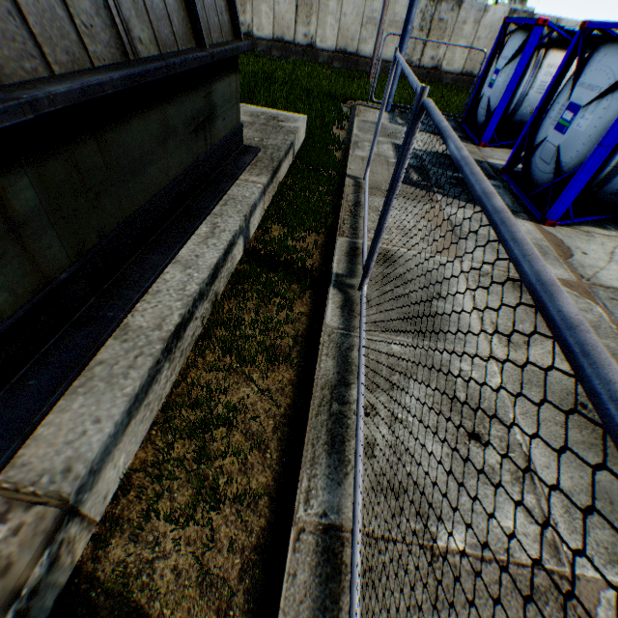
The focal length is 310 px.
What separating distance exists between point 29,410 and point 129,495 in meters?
0.94

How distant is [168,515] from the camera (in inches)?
84.6

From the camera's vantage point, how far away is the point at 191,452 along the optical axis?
2365 millimetres

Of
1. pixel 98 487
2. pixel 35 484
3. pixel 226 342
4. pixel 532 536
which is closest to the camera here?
pixel 35 484

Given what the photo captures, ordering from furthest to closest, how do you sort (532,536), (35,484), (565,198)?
(565,198)
(532,536)
(35,484)

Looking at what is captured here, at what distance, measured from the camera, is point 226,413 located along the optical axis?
9.34ft

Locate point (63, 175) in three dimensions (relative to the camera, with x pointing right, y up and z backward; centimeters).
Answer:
(-175, 95, -220)

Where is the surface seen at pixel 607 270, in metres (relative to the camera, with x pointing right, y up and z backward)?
(5.08, 0.65, -5.25)

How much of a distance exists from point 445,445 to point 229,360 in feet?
7.24

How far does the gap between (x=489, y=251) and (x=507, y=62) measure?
7978 mm

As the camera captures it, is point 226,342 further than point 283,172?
No

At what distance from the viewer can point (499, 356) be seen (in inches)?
139

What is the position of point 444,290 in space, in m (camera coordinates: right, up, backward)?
(1.89, 0.26, -4.30)

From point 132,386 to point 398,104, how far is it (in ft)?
45.8

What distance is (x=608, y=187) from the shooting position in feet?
18.7

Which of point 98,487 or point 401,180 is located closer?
point 98,487

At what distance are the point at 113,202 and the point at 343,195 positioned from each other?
428cm

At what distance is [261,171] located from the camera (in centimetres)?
515

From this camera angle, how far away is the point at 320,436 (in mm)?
2619

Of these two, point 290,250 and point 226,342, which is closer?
point 226,342

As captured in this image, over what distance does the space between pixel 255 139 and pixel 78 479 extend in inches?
247

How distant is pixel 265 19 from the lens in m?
17.4

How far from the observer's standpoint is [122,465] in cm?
219
